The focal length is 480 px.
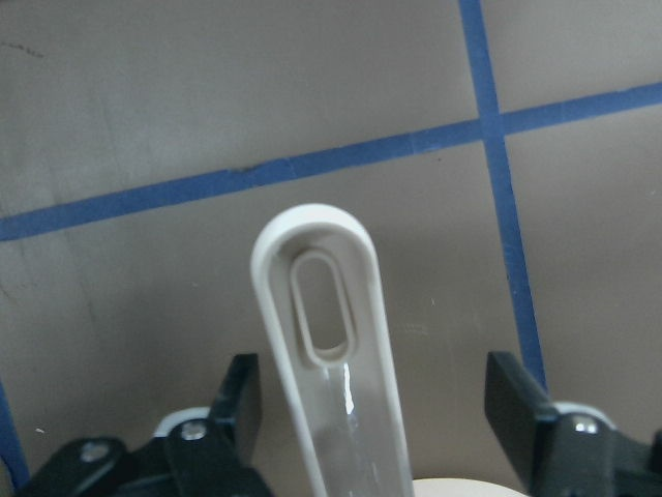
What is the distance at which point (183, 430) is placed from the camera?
4.00 inches

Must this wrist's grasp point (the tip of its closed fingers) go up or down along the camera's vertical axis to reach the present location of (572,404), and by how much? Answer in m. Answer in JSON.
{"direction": "down", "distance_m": 0.037}

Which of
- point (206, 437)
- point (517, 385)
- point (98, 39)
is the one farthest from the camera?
point (98, 39)

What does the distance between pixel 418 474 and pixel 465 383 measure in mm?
49

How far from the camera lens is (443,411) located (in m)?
0.226

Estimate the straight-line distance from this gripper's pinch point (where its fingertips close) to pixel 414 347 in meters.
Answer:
0.067

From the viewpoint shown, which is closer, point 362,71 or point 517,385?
point 517,385

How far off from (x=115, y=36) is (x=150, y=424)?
165 millimetres

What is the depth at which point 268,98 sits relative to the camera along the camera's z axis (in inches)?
8.12

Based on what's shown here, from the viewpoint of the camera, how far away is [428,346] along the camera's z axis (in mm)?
223

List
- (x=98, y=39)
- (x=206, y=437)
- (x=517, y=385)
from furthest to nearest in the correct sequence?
(x=98, y=39), (x=517, y=385), (x=206, y=437)

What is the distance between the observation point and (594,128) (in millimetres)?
222

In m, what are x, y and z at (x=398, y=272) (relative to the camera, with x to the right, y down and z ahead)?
(0.027, 0.012, 0.218)

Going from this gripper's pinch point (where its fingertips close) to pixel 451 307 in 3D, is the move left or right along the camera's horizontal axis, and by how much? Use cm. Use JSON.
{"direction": "right", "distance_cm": 4.0}

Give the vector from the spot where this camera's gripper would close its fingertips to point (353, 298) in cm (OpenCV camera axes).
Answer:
(-0.5, -1.5, 5.8)

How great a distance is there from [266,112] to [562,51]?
0.445 feet

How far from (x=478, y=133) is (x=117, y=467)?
7.37 inches

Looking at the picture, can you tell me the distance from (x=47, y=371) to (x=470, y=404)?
0.189 m

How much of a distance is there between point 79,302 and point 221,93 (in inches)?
4.24

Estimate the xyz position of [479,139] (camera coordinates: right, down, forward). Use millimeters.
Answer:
(63, -48, 217)

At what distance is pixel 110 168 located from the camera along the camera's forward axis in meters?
0.202

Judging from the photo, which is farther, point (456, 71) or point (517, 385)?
point (456, 71)

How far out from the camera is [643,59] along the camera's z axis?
0.221 m

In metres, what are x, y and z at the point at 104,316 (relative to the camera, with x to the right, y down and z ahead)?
(-0.101, 0.030, 0.207)

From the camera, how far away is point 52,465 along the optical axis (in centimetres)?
9.1

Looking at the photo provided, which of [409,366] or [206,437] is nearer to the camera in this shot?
[206,437]

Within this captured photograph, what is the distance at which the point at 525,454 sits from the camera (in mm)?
116
